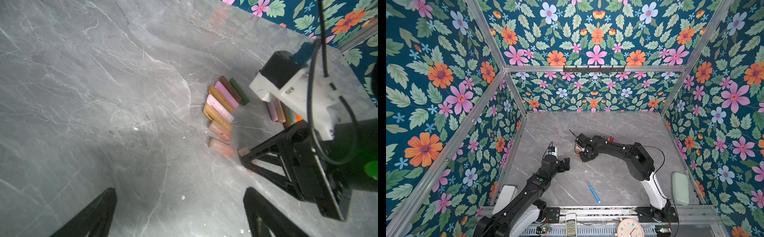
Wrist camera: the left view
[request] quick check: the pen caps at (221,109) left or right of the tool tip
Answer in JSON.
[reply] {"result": "right"}
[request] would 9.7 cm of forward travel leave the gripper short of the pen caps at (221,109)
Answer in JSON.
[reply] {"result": true}
